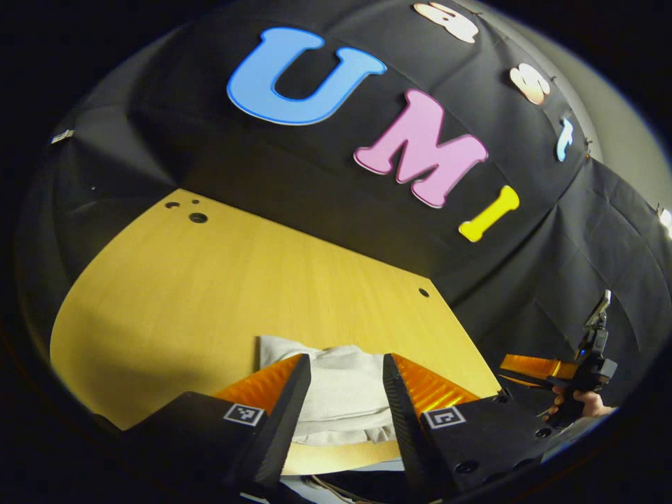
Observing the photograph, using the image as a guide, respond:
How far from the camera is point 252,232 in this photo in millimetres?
630

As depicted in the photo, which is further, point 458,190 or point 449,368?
point 458,190

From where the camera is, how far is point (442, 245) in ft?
2.54

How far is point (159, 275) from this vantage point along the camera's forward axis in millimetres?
337

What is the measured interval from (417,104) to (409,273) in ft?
2.45

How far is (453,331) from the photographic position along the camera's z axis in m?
0.69

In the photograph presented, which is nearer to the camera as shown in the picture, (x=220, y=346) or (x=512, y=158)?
(x=220, y=346)

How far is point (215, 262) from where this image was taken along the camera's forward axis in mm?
458

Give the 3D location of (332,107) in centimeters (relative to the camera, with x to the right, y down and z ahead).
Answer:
(-1.5, -37.6, 41.4)

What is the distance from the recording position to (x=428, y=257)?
827 millimetres

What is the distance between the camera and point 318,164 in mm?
542

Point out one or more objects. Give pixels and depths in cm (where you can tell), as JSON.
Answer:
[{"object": "wooden table", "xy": [197, 294], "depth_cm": 36.1}, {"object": "folded white trousers", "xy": [340, 388]}]

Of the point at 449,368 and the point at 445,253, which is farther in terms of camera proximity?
the point at 445,253

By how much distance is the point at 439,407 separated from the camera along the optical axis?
7.0cm

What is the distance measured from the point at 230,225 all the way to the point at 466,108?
76.6cm

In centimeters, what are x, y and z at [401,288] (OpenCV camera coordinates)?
(23.7, 15.2, 77.9)

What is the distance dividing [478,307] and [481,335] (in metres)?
0.18

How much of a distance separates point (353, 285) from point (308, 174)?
1.249 feet
